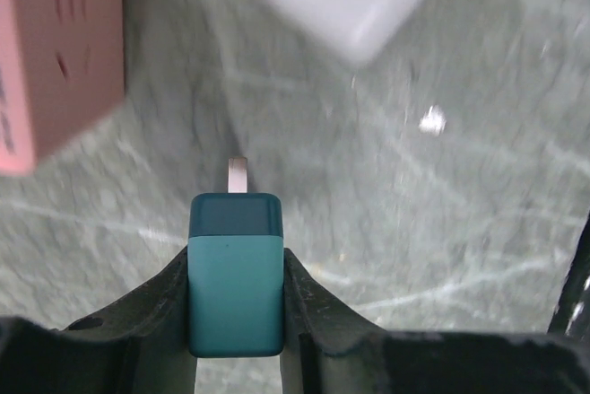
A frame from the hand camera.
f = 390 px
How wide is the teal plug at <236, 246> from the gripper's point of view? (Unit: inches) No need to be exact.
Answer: Roughly 1 in
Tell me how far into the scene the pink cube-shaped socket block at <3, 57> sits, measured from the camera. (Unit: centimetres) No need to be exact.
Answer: Roughly 8 cm
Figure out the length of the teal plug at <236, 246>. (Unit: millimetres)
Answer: Roughly 45 mm
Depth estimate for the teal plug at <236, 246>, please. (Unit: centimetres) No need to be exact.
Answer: Roughly 11 cm
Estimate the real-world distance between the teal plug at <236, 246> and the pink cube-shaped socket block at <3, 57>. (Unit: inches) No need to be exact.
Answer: Roughly 3 in
